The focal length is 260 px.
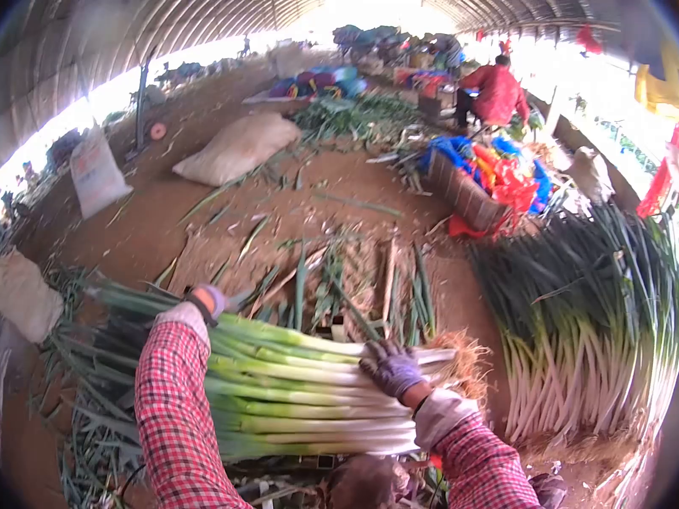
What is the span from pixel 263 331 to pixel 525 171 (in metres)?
1.881

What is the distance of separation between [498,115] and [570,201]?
0.898 meters

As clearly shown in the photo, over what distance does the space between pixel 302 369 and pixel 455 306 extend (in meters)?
0.771

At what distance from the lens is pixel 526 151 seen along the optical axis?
1698 mm

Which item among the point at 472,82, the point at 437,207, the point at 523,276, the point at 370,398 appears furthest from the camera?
the point at 472,82

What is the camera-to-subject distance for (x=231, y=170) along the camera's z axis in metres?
1.795

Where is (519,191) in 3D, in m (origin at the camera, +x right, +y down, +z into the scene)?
(0.903, -0.313, 1.055)

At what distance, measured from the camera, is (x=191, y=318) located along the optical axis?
32.9cm

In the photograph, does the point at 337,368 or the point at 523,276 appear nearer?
the point at 337,368

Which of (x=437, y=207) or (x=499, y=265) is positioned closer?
(x=499, y=265)

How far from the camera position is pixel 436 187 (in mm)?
1501

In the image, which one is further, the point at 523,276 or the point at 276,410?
the point at 523,276

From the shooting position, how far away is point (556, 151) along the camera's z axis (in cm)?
183.8

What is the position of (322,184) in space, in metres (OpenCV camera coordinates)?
(-0.106, -0.437, 1.585)

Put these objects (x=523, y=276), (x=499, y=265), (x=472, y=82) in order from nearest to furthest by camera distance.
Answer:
(x=523, y=276) < (x=499, y=265) < (x=472, y=82)

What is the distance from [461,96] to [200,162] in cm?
259.5

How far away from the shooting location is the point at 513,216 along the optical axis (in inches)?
44.08

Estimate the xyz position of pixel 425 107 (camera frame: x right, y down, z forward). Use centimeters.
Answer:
(84.4, -143.0, 216.7)

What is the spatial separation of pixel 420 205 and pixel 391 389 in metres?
1.190

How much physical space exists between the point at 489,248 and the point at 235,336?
1200 millimetres

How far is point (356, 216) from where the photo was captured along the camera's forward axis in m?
1.373

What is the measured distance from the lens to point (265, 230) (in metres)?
1.336

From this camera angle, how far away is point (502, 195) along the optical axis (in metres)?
1.069
